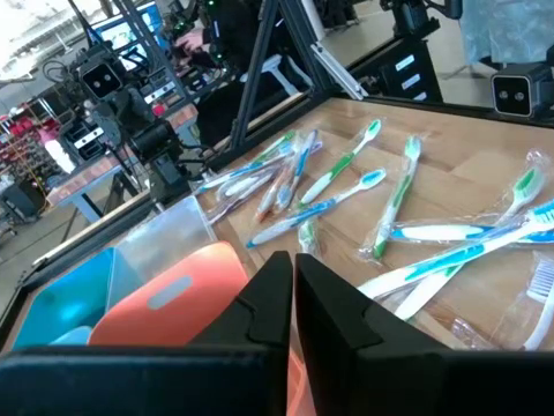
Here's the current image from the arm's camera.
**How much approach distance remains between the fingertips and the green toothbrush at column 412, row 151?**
339 millimeters

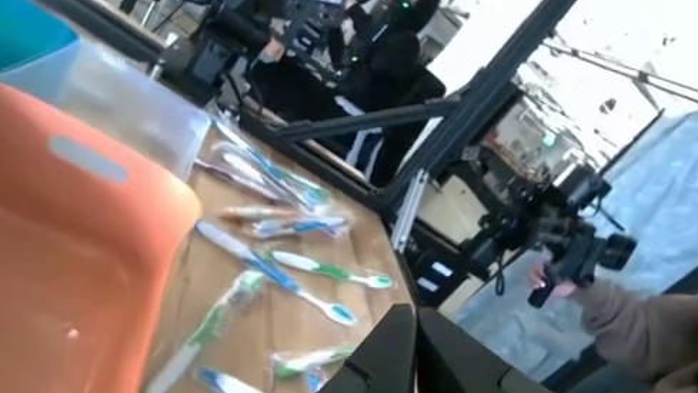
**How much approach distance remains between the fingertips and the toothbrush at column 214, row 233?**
313 millimeters

